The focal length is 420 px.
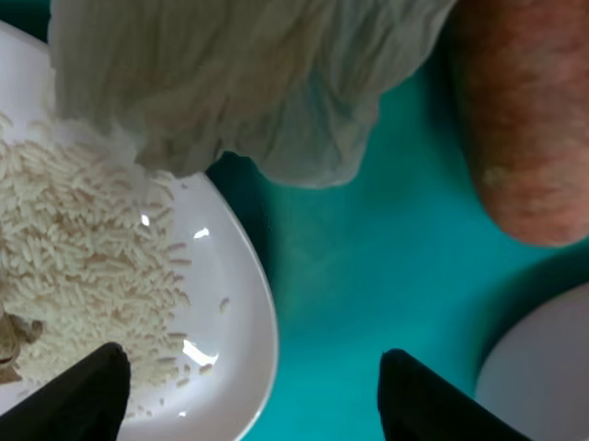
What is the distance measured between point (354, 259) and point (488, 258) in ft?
0.129

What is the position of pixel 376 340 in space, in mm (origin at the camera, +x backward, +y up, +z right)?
(-147, -41, 27)

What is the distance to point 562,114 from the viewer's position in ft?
0.259

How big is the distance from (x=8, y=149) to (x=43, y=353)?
0.071 m

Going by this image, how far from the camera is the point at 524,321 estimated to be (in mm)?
135

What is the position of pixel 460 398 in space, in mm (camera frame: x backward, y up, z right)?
(-72, -29, 27)

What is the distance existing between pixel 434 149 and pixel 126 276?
3.65 inches

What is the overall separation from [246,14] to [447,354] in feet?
0.433

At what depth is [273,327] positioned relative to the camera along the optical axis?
0.434 ft

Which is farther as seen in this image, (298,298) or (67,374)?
(298,298)

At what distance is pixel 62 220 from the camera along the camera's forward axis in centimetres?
10.9

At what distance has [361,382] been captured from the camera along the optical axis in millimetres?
158

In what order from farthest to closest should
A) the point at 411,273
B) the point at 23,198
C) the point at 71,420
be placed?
the point at 411,273, the point at 23,198, the point at 71,420

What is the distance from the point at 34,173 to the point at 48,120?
0.051 ft

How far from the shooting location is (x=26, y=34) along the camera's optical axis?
0.299ft

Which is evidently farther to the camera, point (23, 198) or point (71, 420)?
point (23, 198)

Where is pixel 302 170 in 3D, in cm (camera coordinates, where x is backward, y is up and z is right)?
(-8.3, 1.0, 0.1)

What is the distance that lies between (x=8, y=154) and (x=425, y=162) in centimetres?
10.7

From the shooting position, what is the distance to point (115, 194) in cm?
10.8

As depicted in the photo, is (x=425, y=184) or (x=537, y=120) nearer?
(x=537, y=120)

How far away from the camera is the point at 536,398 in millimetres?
115

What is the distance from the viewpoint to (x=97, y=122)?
70mm

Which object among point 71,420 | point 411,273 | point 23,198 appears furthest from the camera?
point 411,273
